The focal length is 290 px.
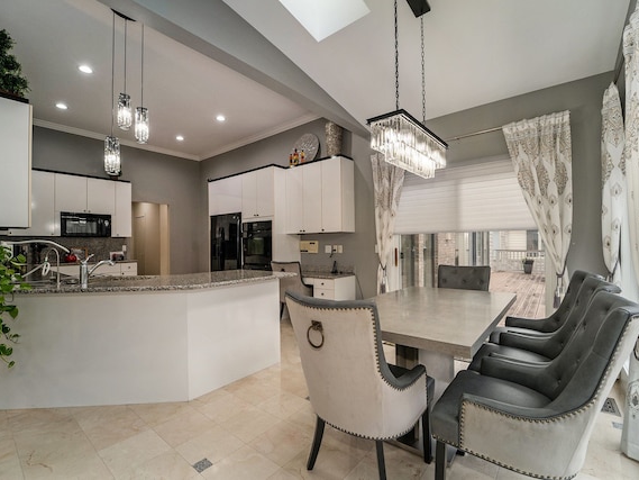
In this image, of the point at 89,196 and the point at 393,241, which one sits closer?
the point at 393,241

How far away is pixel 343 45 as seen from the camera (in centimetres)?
277

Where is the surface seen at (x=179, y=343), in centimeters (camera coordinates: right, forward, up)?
(-108, 225, -80)

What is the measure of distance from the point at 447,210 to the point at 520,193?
0.73m

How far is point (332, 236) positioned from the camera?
14.7 feet

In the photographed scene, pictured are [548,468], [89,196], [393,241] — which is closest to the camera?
[548,468]

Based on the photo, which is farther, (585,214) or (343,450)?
(585,214)

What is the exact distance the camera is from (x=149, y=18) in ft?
6.80

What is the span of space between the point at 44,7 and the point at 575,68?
178 inches

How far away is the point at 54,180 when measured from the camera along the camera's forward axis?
172 inches

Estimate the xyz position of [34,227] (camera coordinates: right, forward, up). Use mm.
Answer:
(-4136, 4255, 175)

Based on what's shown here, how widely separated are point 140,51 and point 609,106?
4.22 metres

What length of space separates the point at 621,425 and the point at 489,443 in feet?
5.19

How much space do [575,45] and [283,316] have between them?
4538 mm

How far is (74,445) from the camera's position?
1744 millimetres

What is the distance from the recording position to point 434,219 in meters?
3.60

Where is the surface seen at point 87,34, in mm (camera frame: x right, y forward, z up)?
(-2149, 2715, 1897)

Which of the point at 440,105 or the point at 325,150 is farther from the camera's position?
the point at 325,150

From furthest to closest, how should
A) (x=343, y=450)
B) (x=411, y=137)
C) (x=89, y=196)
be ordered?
(x=89, y=196)
(x=411, y=137)
(x=343, y=450)

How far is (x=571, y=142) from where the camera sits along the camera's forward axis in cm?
269

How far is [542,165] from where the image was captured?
2.77 meters

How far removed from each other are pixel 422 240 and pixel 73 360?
3683 millimetres

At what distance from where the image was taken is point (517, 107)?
3013mm
